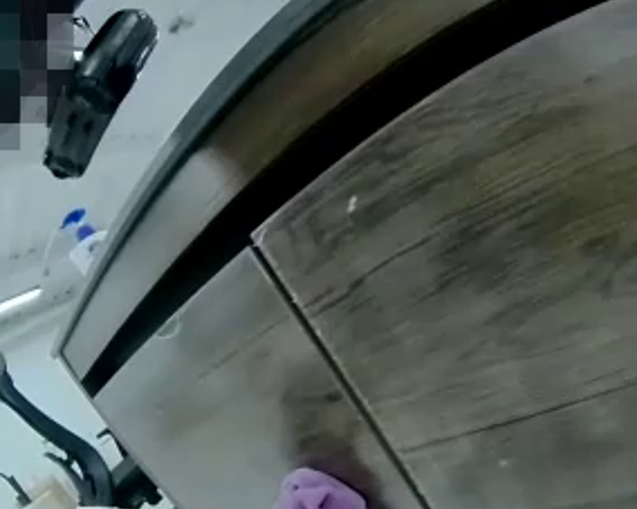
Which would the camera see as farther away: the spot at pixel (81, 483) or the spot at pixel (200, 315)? The spot at pixel (81, 483).
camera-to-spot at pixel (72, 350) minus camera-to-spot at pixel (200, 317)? Roughly 11.2 cm.
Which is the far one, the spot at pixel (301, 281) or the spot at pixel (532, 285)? The spot at pixel (301, 281).
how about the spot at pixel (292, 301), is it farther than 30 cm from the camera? No.
